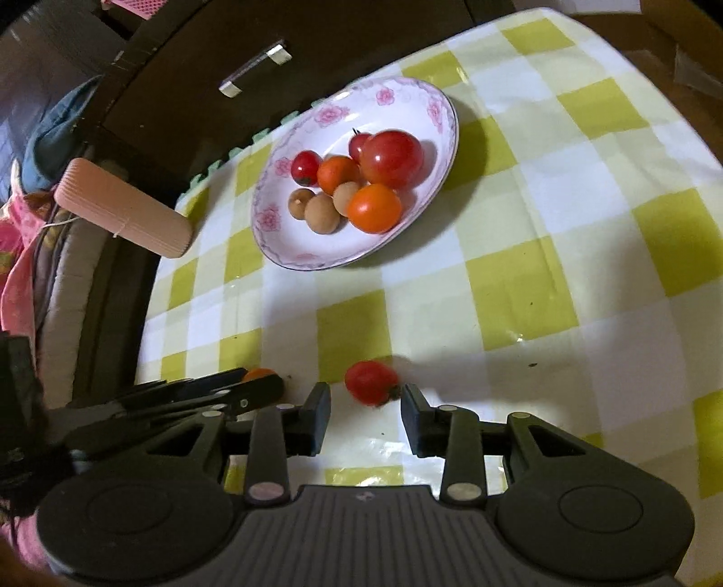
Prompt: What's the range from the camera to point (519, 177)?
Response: 7.5 in

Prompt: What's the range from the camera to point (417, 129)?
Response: 9.1 in

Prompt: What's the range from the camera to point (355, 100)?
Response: 10.2 in

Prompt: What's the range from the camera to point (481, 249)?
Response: 7.6 in

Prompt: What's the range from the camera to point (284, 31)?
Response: 9.5 in

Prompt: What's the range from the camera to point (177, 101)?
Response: 11.9 in

